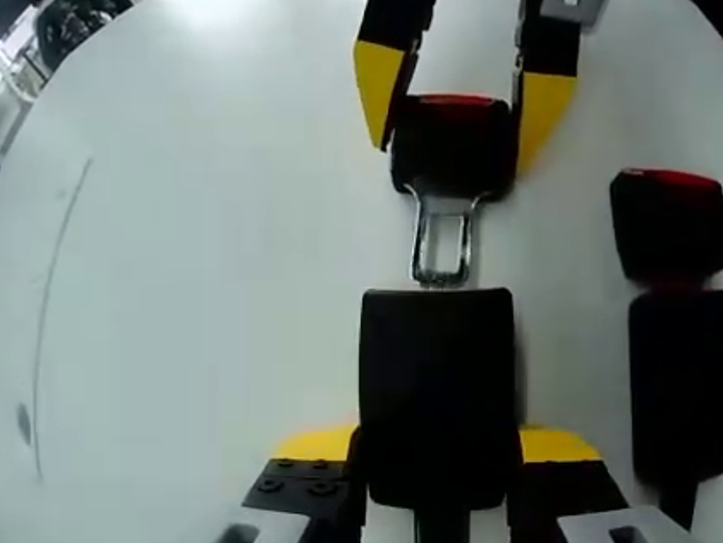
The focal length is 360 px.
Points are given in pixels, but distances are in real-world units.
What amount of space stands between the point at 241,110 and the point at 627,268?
9.29 inches

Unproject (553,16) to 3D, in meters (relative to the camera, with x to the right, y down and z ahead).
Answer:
(0.066, -0.094, 0.095)

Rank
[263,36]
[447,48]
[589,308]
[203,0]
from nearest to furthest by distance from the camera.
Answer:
1. [589,308]
2. [447,48]
3. [263,36]
4. [203,0]

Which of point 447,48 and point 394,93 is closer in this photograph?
point 394,93

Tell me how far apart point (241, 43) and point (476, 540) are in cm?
35.7

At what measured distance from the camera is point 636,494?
0.094m

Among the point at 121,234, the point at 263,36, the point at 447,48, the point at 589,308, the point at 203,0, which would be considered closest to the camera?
the point at 589,308

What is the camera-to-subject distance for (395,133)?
0.473ft

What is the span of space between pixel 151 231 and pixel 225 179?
6.2 centimetres

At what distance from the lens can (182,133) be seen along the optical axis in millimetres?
228

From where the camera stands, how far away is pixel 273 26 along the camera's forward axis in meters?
0.248

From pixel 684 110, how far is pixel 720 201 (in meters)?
0.089

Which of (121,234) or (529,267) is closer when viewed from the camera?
(529,267)

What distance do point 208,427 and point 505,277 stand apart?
0.500ft

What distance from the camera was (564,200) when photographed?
14.1 centimetres

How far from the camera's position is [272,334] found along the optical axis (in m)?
0.159

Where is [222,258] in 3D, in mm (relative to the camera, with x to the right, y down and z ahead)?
(-73, -6, 180)

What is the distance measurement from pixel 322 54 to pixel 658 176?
0.702 ft

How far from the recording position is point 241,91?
0.224 meters

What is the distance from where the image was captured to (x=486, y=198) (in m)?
0.151

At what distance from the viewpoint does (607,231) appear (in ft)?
0.430

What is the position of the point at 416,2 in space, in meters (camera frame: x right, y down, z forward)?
(0.016, -0.101, 0.109)

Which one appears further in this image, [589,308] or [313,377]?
[313,377]
